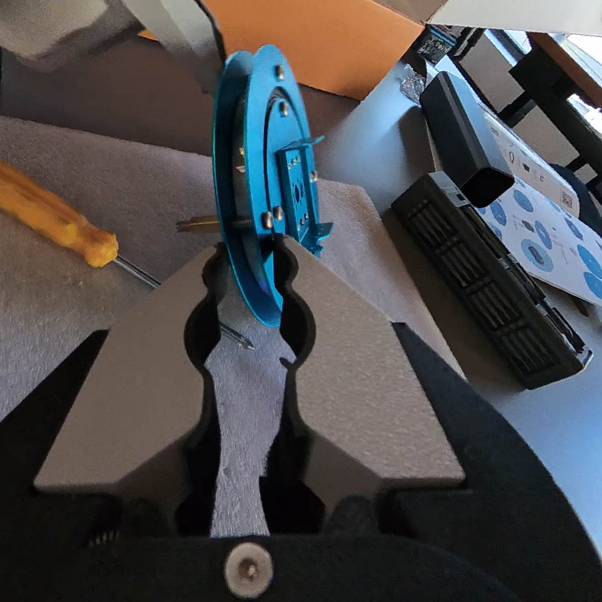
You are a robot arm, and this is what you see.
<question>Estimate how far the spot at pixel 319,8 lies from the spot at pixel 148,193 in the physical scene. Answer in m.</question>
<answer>about 0.220m</answer>
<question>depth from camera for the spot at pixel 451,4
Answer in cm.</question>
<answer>about 37.5cm</answer>
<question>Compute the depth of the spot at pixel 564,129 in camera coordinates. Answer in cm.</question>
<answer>about 131.8cm</answer>
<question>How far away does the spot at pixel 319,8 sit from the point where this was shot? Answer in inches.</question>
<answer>about 12.3in</answer>
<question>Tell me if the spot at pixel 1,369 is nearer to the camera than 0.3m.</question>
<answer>yes</answer>
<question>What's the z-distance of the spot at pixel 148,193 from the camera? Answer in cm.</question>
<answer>about 20.7cm</answer>
